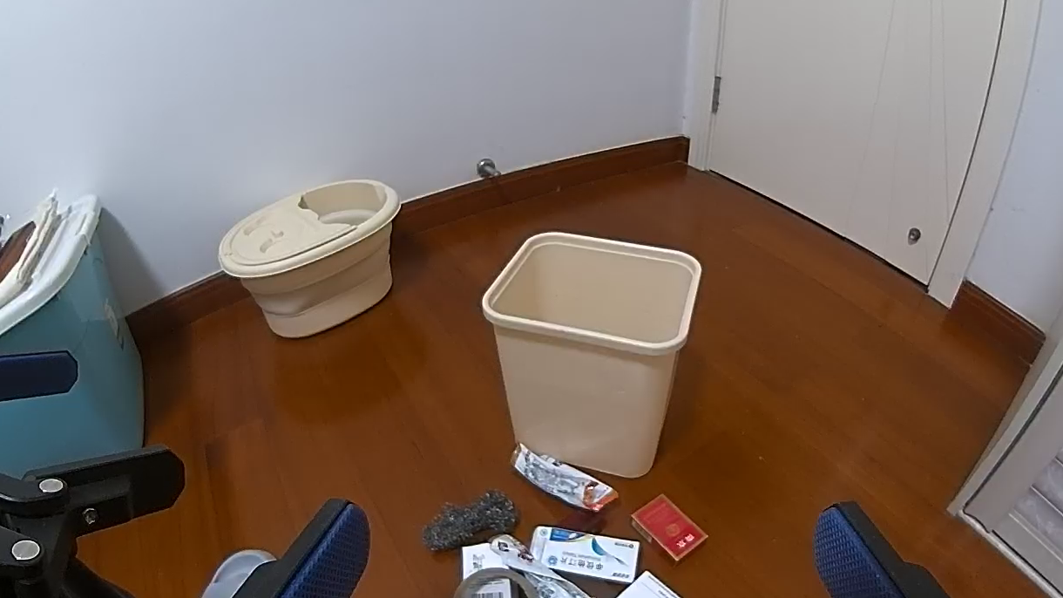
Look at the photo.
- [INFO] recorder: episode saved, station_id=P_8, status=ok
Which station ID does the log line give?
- P_8
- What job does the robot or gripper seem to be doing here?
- It seems to be picking up litter from the floor to put in a bin.
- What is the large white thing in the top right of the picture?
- a door
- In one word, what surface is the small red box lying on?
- floor
- how wide would u say the beige trash bin @ (591, 356) is
In centimeters, please.
- 21.8 centimetres
- Is the silver snack wrapper @ (560, 477) or is the beige trash bin @ (591, 356) the farther one from the camera?
- the silver snack wrapper
